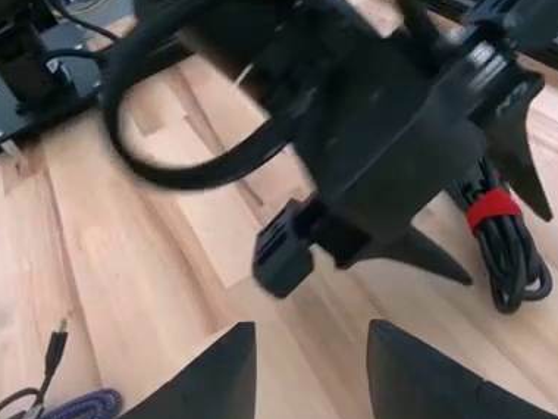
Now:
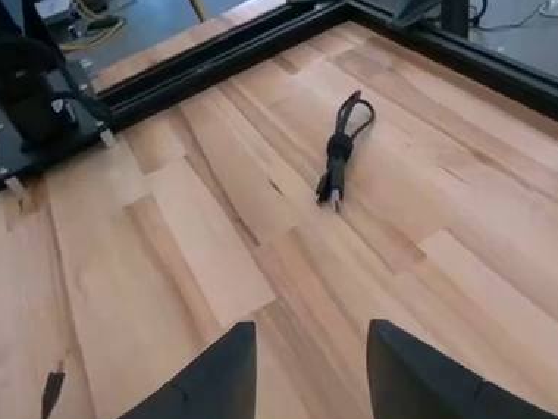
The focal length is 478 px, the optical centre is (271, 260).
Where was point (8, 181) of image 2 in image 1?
[3, 144]
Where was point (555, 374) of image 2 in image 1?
out of view
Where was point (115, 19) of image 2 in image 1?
out of view
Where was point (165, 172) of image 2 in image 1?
[165, 134]
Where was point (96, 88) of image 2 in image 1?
[92, 49]
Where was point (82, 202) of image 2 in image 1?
[81, 164]
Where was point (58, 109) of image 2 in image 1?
[53, 69]
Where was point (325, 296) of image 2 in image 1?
hidden
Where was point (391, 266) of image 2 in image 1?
hidden
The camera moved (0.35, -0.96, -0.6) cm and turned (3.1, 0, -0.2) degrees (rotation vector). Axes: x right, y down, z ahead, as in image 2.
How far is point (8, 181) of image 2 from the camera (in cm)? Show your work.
In image 1: (3, 144)
Lens distortion: small
With the camera's turn undone = (3, 144) rotated by (-3.1, 0, 0.2) degrees = (6, 170)
Parallax in y = 170 − 181 = -11 px
Pixels from centre = 170 − 260 = -90 px
Depth = (focal length × move down − pixels from centre × move ahead) ÷ parallax = (478 × (-0.96) − (-90) × (-0.6)) ÷ (-11) = (-458.88 − 54) ÷ (-11) = -512.88 ÷ (-11) = 46.6 cm
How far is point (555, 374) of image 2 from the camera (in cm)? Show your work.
In image 1: out of view, so can't triangulate
Estimated depth ≈ 24.1 cm
